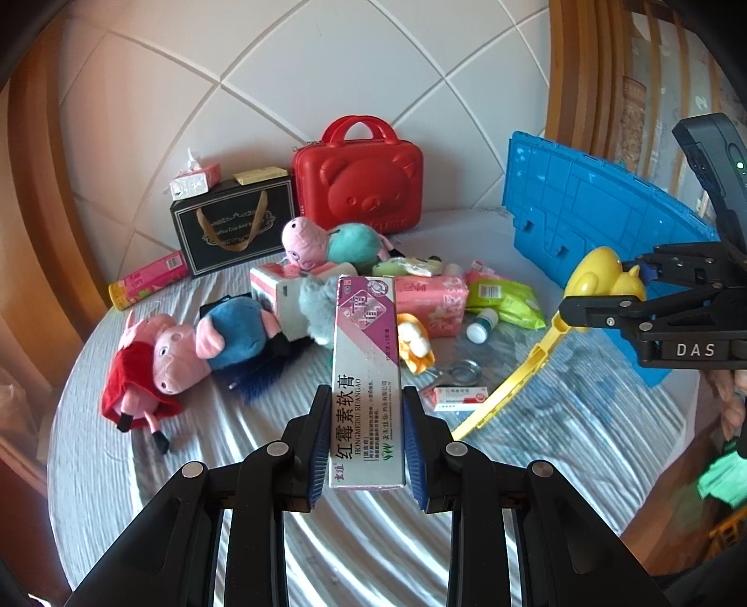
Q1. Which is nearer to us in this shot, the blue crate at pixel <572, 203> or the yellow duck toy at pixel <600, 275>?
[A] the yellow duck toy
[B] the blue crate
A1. [A]

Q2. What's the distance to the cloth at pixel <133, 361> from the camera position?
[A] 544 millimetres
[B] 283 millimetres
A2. [B]

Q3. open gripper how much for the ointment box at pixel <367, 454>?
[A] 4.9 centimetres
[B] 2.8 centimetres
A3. [B]

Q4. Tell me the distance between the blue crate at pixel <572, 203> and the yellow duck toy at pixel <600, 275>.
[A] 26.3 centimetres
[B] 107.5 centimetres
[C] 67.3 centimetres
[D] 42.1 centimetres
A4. [D]

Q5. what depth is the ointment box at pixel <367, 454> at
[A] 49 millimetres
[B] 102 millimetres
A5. [B]

